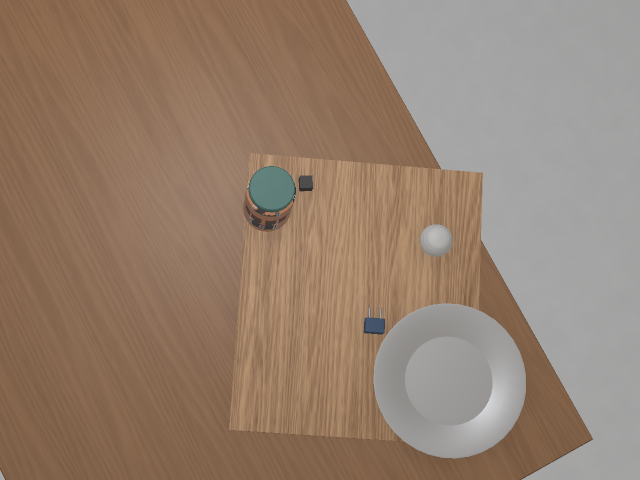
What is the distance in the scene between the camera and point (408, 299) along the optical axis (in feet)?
7.508

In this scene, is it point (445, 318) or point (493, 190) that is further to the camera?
point (493, 190)

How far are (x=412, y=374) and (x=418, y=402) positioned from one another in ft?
0.160

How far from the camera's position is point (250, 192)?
7.069ft

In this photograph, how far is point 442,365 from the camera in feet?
7.428

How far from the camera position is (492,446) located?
87.75 inches

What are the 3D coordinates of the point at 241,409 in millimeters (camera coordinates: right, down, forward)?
(-132, 286, 2217)

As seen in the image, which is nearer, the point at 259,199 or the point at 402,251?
the point at 259,199

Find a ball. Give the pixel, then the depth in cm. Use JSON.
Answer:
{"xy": [436, 240], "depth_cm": 225.9}

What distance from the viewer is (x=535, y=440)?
88.90 inches

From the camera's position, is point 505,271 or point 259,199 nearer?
point 259,199

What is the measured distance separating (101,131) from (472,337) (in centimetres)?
74.1

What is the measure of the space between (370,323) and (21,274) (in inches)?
23.64

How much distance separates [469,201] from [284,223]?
0.336m

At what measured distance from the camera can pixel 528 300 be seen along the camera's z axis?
316.6 cm

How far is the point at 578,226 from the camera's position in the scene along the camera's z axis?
322.1 cm

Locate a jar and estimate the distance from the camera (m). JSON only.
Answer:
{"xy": [269, 198], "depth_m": 2.155}

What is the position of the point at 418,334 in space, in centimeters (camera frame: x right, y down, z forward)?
(17.0, 16.3, 226.7)

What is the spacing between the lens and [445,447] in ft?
7.294
